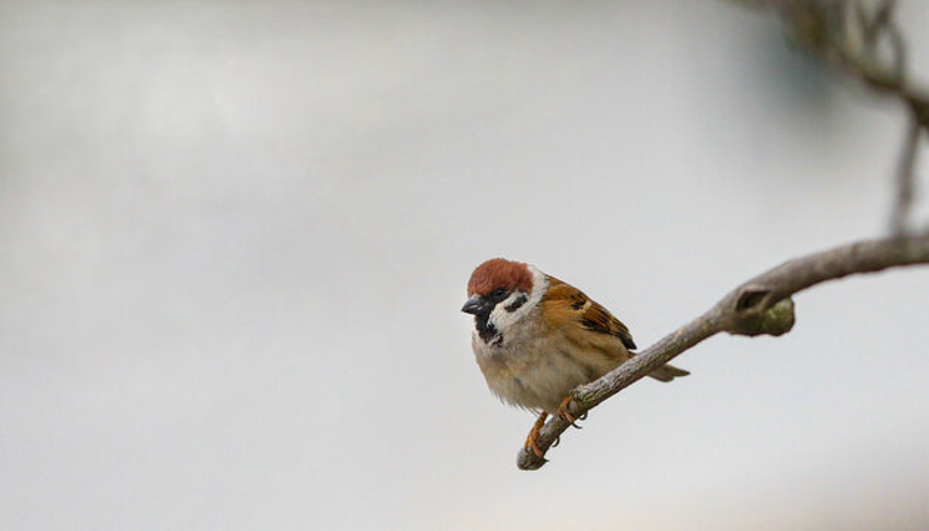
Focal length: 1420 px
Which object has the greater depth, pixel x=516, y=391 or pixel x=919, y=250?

pixel x=516, y=391

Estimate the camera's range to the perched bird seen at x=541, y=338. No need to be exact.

~654 millimetres

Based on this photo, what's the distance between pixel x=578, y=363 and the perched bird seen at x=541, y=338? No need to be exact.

~20 millimetres

